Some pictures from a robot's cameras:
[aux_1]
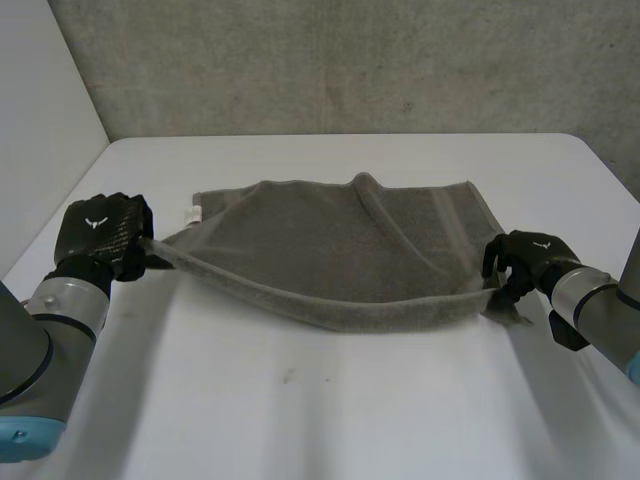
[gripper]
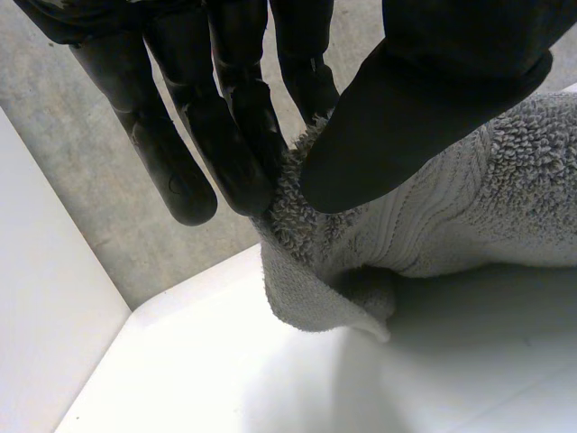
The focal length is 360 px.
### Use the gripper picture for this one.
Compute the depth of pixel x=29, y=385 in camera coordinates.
38.2 cm.

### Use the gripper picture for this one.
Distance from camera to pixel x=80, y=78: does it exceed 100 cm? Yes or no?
No.

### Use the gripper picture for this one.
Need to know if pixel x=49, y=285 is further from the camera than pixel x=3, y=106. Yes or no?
No.

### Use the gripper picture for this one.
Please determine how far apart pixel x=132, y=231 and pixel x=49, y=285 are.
18.7 cm.

